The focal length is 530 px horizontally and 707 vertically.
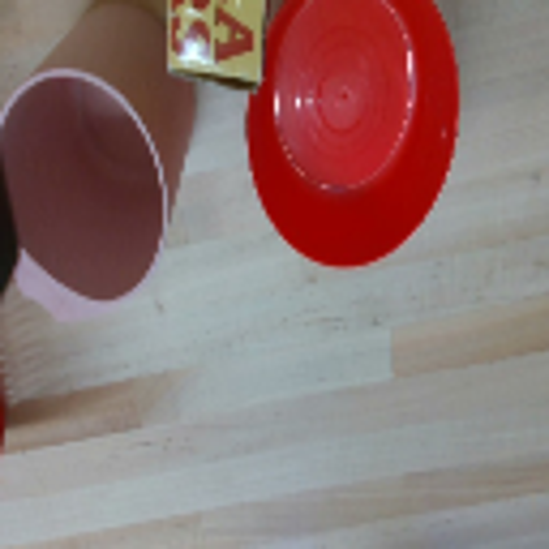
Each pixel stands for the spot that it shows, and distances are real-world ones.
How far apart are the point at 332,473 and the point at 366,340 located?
9.9 cm

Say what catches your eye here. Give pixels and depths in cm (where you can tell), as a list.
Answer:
- red bowl (353, 130): 35.0 cm
- pink cup (87, 195): 34.2 cm
- yellow box (216, 40)

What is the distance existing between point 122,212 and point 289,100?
4.80 inches

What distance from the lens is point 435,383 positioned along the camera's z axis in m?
0.410

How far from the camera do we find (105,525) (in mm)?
474

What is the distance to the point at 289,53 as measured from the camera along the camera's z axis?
34.2cm

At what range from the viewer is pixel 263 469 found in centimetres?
44.5

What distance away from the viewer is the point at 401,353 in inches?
15.85

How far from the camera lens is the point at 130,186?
0.363 meters

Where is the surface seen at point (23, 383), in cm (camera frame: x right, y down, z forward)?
(-20.3, 6.7, 43.0)

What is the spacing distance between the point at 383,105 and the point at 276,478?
24.4 cm

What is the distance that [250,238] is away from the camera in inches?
14.95

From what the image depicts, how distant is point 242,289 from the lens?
1.292 ft

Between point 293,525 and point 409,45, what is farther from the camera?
point 293,525

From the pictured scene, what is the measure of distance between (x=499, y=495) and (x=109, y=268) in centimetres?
34.4

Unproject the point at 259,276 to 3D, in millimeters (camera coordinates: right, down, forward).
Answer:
(-12, 2, 389)
